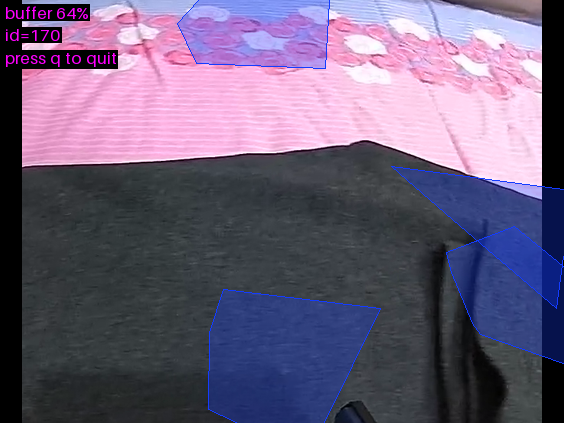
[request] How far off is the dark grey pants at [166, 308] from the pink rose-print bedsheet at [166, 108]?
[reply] It comes to 0.157 metres.
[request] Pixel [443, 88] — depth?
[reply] The camera is 0.357 metres from pixel [443, 88].
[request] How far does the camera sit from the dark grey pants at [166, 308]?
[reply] Depth: 0.173 metres.
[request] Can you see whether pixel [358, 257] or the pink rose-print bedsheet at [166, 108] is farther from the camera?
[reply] I think the pink rose-print bedsheet at [166, 108].
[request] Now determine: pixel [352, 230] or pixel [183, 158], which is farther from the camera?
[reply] The more distant is pixel [183, 158].
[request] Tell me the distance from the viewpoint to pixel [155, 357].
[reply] Estimated at 0.158 metres.
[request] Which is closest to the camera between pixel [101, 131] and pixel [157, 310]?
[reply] I'd say pixel [157, 310].
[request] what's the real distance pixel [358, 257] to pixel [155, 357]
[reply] My estimate is 0.097 metres.
